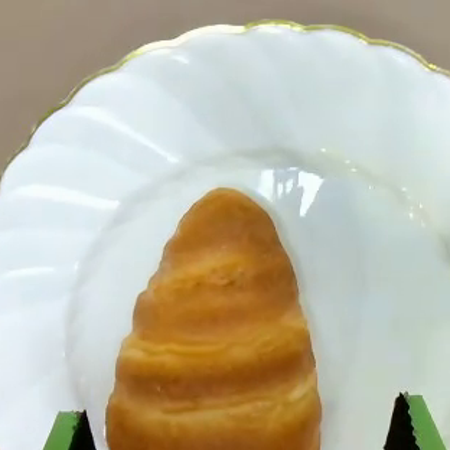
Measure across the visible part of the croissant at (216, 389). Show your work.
Real span ≈ 6.4 cm
Edge pixels: (115, 368), (320, 411)
Span in the image = √((320 − 115)² + (411 − 368)²) = 209 px
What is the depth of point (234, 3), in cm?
15.5
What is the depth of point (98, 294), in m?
0.178
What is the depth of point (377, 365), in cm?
17.4
